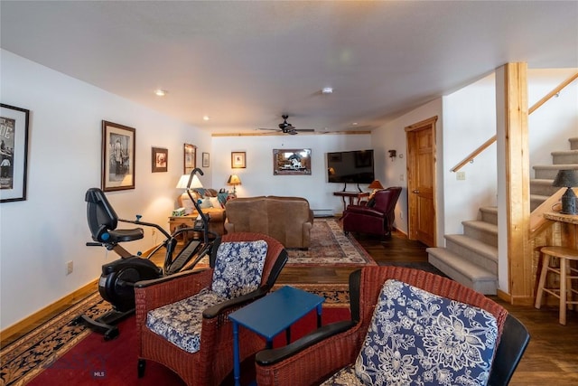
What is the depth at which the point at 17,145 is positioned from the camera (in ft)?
7.28

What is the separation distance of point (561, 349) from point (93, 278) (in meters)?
4.51

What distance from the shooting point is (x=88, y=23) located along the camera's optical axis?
1786 mm

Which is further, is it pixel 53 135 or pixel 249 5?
pixel 53 135

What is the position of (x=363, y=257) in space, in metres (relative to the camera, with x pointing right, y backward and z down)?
(1.15, -3.94, 0.99)

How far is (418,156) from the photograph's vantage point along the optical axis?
4.75 meters

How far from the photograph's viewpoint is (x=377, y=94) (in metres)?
3.64

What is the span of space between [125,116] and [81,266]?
2061 millimetres

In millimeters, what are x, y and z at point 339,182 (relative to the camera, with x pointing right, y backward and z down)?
(1366, -6949, -295)

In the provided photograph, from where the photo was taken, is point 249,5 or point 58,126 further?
point 58,126

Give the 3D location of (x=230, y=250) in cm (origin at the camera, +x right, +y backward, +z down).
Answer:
(-44, -191, 43)

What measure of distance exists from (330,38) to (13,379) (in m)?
3.27

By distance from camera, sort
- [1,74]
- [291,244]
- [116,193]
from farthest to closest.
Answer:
[291,244]
[116,193]
[1,74]

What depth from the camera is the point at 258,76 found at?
9.33 feet

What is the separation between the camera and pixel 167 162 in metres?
4.76

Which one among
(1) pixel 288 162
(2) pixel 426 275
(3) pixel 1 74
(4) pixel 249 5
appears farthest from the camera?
(1) pixel 288 162

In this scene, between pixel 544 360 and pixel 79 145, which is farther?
pixel 79 145

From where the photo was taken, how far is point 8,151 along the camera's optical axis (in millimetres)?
2152

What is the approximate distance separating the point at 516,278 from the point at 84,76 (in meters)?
4.93

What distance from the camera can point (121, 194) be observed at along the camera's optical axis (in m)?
3.54

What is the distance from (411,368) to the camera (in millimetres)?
989

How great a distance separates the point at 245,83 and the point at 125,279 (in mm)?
2412

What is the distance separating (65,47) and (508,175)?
13.8 feet
